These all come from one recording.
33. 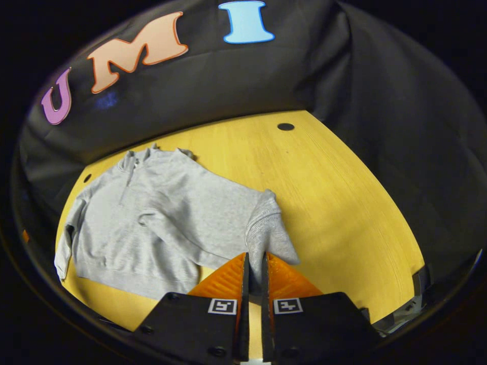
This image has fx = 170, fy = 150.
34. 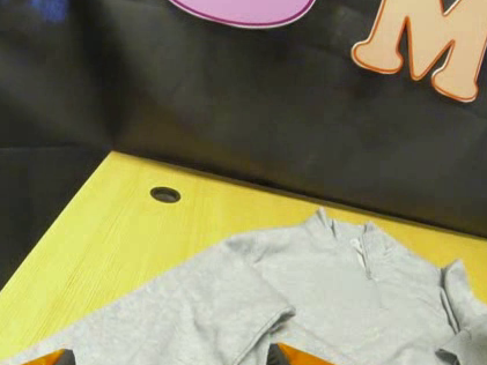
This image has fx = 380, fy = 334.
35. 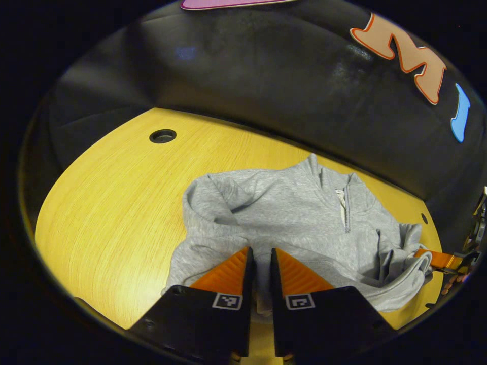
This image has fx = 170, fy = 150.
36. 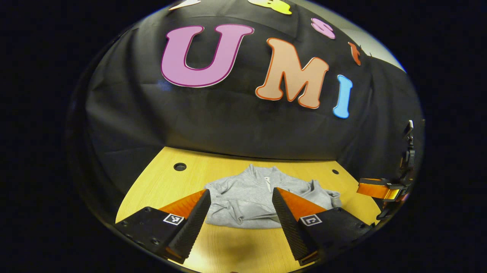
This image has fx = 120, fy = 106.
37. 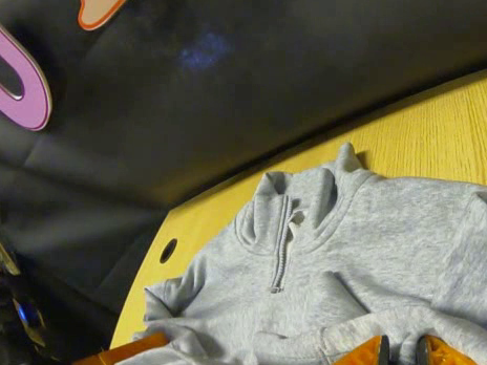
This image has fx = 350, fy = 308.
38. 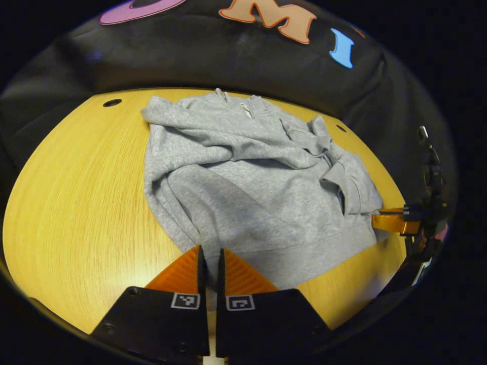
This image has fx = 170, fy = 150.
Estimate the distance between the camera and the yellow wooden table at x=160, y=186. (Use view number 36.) 30.8 centimeters
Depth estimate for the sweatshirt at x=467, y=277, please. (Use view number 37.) 12.5 centimeters
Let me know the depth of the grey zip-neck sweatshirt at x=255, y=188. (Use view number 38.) 20.6 centimeters
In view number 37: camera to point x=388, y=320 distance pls 13.2 centimeters
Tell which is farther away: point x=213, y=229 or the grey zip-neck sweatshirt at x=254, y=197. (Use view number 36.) the grey zip-neck sweatshirt at x=254, y=197
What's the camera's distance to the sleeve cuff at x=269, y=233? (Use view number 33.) 15.0 centimeters
